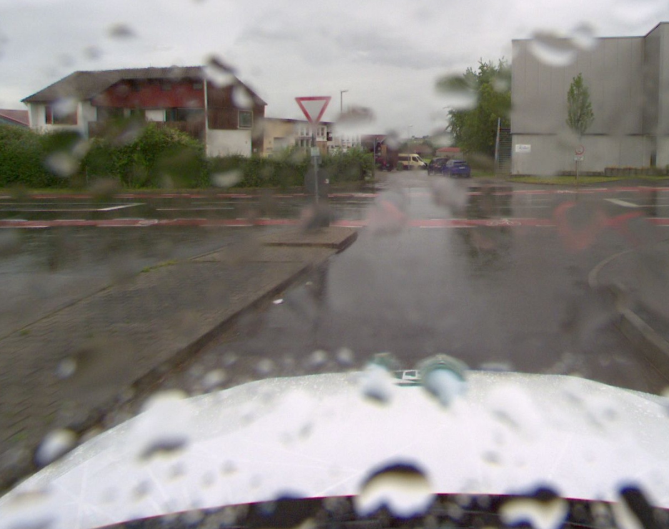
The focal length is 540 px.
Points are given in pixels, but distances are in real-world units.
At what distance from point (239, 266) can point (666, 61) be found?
117 feet

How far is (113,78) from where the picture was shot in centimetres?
4177

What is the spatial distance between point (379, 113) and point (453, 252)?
4049mm

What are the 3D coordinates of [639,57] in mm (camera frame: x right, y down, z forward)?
(23153, -15192, 36190)

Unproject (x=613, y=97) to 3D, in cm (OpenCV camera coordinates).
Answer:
(2145, -1240, 3757)

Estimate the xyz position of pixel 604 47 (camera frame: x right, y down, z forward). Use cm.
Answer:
(2070, -1615, 3691)

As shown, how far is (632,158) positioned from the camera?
37.9 metres

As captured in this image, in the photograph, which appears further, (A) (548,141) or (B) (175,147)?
(A) (548,141)

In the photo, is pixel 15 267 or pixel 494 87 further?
pixel 494 87

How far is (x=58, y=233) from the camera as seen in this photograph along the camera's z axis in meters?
3.11

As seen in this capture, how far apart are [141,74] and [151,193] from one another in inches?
636

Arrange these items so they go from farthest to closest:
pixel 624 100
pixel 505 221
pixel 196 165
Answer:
pixel 624 100, pixel 196 165, pixel 505 221

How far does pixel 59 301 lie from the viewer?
10.4 feet

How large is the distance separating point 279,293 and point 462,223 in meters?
9.16

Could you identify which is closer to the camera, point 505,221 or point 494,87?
point 505,221

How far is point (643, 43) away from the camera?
118ft

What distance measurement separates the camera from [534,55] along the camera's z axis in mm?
38799

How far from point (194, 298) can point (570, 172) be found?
34506 millimetres

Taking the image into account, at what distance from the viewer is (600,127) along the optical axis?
38.4 meters

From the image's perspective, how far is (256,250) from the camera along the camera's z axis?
10356 millimetres

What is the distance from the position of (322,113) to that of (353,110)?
2.27 feet

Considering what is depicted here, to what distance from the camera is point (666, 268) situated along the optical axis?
23.6 feet

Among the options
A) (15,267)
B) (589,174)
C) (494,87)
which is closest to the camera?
(15,267)
